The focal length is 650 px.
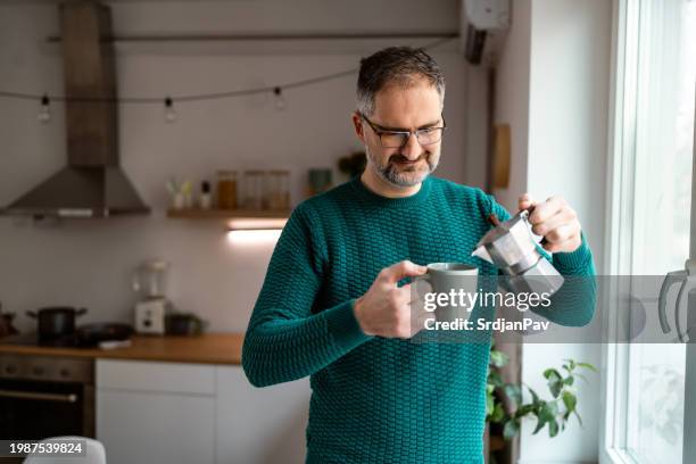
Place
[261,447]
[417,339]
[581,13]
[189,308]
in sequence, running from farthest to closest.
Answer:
[189,308], [261,447], [581,13], [417,339]

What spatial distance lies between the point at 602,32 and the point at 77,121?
2818mm

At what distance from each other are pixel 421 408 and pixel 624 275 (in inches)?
31.6

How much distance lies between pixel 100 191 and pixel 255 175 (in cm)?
82

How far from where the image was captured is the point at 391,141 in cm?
100

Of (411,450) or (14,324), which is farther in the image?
(14,324)

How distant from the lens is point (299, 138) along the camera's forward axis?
357cm

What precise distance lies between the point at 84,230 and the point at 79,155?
0.47 m

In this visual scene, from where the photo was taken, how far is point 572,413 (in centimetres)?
179

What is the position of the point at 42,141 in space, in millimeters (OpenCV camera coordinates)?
(-1768, -523, 3764)

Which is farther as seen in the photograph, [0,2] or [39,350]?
[0,2]

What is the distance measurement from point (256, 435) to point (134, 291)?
120cm

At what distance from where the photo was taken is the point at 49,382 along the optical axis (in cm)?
317

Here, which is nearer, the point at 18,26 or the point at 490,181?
the point at 490,181

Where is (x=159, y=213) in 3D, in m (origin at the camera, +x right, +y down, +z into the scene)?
(-1.07, -0.11, 3.70)

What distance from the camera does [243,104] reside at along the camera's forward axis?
3.61 m

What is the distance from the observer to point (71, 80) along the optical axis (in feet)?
11.5

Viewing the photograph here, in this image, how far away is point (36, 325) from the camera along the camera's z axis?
3.80 m

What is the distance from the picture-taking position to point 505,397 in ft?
7.14

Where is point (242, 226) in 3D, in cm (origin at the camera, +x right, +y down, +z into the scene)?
(-56, -3, 349)

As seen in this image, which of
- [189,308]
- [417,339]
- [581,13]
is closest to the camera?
[417,339]

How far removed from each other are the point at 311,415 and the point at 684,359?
28.1 inches

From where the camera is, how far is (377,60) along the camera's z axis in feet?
3.37
